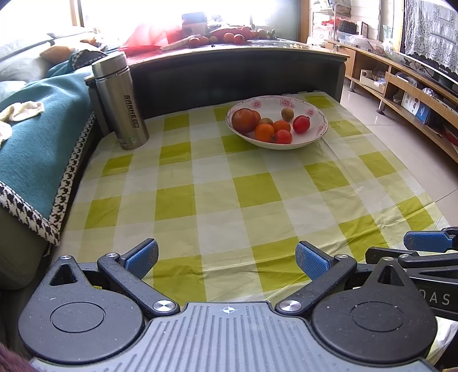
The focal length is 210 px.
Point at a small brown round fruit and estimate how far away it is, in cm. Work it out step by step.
Pixel: (244, 120)
Edge pixels: (240, 109), (248, 133)
Size in the image = √((248 - 240)² + (133 - 109)²) = 25 px
Actual size ≈ 4.1 cm
Depth = focal length · actual size / size in the image = 210 · 4.1 / 25 = 34.4 cm
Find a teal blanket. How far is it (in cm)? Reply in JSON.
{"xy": [56, 146], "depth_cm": 25.8}
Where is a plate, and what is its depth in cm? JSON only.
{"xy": [269, 106], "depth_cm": 40.7}
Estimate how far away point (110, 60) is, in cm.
25.5
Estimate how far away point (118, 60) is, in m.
0.264
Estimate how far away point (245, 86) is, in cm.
44.3
